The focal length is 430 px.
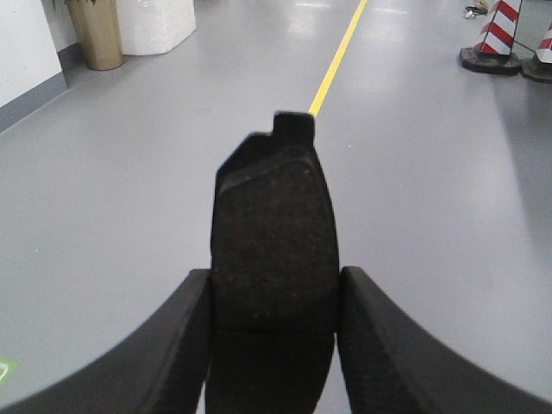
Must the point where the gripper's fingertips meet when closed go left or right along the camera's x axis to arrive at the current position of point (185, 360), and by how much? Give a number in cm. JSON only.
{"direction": "left", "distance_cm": 1.8}

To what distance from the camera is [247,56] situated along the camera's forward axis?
3.03 meters

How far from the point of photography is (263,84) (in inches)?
104.57

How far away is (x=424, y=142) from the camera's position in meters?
2.16

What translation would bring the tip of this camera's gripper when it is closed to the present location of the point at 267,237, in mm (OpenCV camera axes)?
(-2, -17, 5)

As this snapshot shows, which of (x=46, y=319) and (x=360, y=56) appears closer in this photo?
(x=46, y=319)

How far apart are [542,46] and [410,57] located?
82.9 cm

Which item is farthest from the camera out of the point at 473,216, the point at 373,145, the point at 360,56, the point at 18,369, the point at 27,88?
the point at 360,56

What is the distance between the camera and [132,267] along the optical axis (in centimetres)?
146.7

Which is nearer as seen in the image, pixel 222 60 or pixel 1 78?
pixel 1 78

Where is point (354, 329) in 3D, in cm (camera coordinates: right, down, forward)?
(1.8, 3.2, 10.0)

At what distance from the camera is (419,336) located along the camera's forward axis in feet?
0.27

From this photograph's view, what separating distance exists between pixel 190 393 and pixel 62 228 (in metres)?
1.73

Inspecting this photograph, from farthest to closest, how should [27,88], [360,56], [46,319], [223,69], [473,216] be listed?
[360,56] > [223,69] > [27,88] > [473,216] > [46,319]

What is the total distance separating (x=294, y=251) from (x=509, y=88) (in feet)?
9.96

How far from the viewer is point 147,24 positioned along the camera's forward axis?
9.494ft

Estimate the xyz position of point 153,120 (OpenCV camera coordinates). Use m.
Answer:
(-0.658, -0.390, 2.292)

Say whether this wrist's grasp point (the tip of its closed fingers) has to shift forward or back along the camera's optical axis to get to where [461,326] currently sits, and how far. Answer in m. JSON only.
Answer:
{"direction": "forward", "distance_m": 1.190}

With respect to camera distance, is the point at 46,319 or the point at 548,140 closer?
the point at 46,319

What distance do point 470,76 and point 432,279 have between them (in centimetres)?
189.3

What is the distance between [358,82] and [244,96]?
2.454 feet

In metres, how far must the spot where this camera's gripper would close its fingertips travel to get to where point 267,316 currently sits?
0.01

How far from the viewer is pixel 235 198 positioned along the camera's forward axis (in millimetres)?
126

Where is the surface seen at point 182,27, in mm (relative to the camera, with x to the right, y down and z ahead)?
(-699, -1245, 3212)

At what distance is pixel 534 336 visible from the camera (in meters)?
1.29

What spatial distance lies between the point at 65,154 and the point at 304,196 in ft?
7.07

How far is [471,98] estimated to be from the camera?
8.404ft
